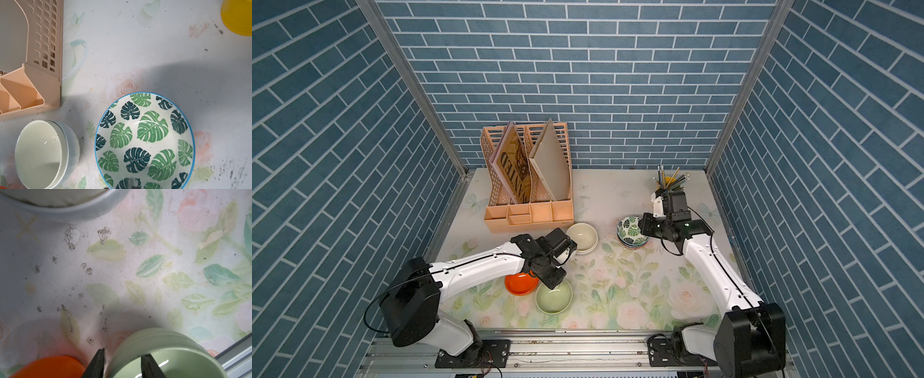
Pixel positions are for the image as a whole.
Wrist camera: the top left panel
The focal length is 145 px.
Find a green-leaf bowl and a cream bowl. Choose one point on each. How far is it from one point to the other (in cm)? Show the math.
Green-leaf bowl: pixel (143, 144), depth ≈ 22.3 cm
Cream bowl: pixel (38, 155), depth ≈ 29.7 cm
Offset across the image ≈ 20.6 cm
Depth offset = 29.7 − 22.3 = 7.4 cm
Straight-line distance = √(offset across the image² + depth offset²) = √(20.6² + 7.4²) = 21.9 cm
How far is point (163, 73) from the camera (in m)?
0.26
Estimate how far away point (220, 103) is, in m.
0.22
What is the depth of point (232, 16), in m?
0.21
